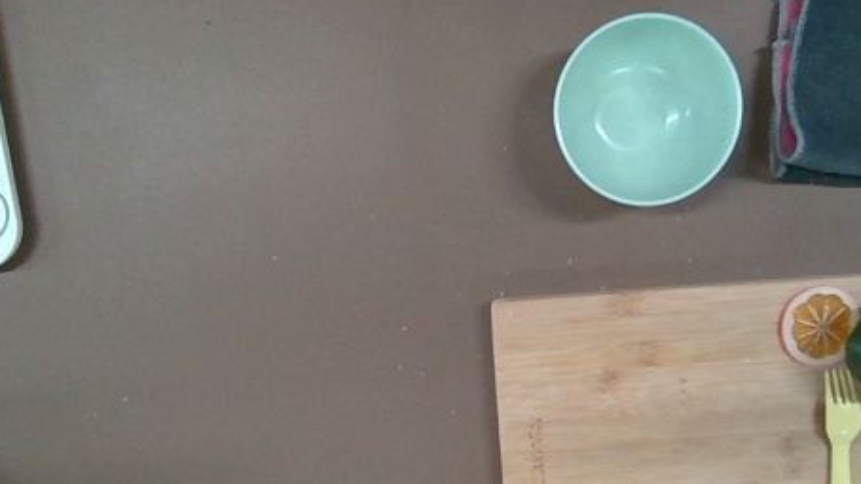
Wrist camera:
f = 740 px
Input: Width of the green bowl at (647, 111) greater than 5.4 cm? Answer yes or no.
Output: yes
